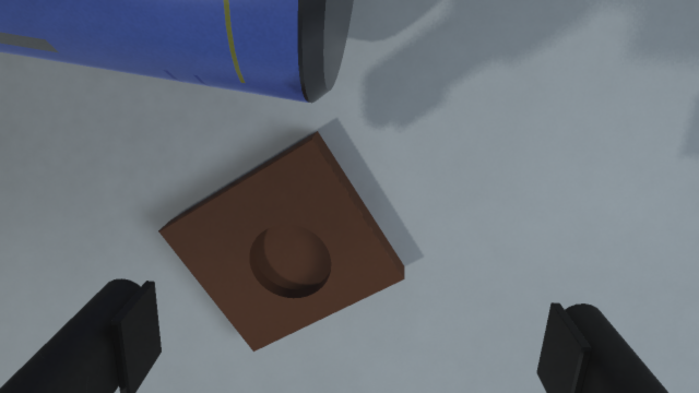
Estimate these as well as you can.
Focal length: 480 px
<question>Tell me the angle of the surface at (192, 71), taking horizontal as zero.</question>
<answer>57°</answer>
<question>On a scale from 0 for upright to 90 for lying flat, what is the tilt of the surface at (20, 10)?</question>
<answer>56°</answer>
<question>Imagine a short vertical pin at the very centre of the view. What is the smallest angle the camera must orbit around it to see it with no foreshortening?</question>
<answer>69°</answer>
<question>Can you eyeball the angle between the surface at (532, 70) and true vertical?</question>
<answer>90°</answer>
